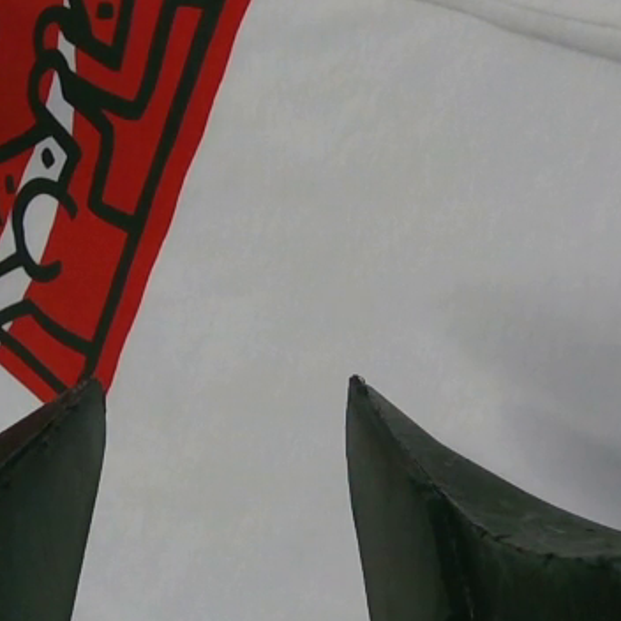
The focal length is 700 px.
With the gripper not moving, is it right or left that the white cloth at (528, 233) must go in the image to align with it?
left
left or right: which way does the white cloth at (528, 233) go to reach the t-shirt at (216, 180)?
left
